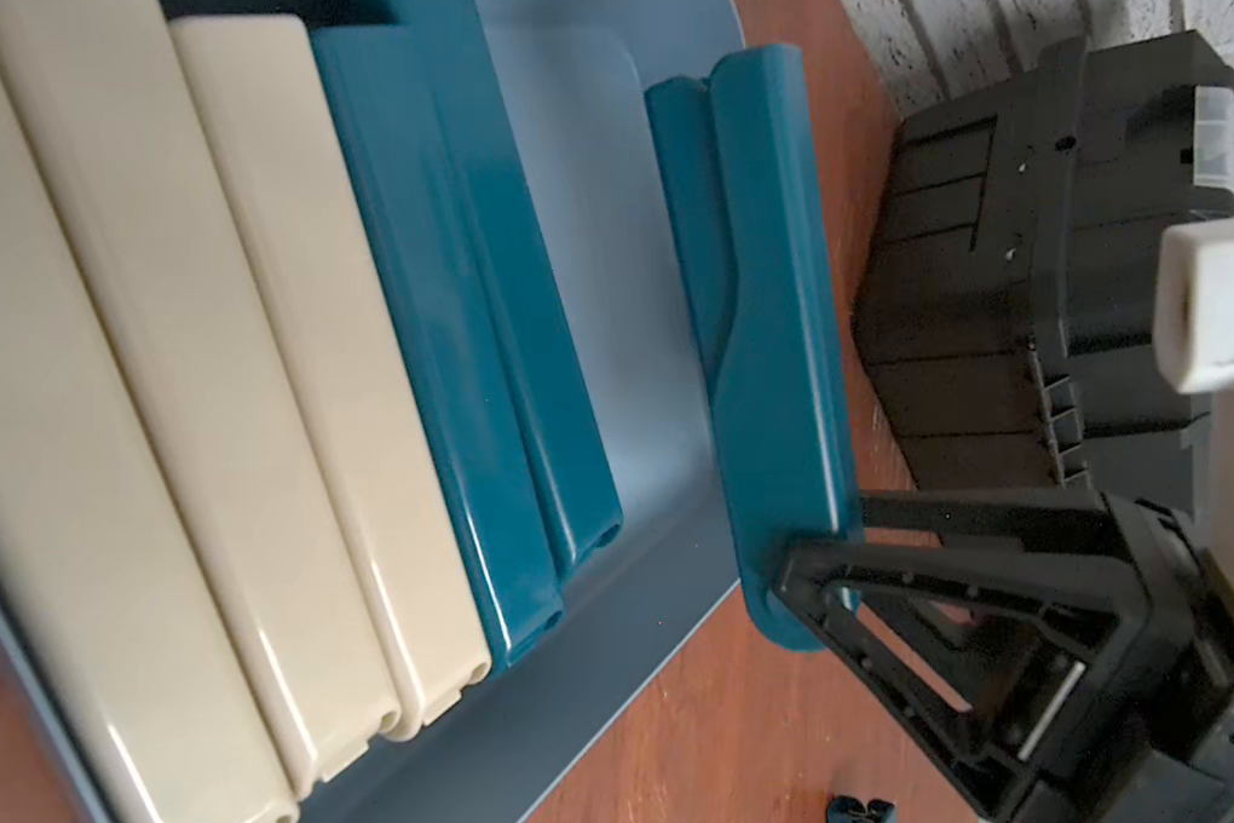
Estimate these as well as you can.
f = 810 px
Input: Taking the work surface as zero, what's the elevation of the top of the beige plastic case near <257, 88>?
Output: about 3.9cm
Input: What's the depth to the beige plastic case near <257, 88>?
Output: about 15.1cm
